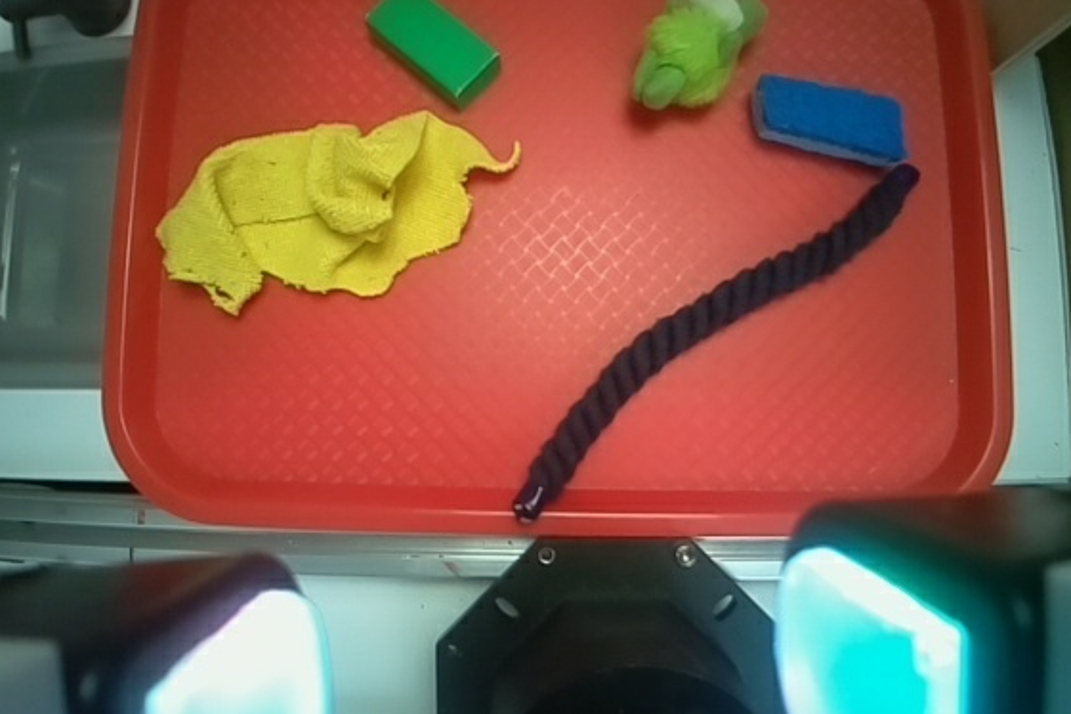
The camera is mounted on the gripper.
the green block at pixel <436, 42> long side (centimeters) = 6.3
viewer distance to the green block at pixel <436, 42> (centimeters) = 27.5
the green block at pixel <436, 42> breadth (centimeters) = 3.0
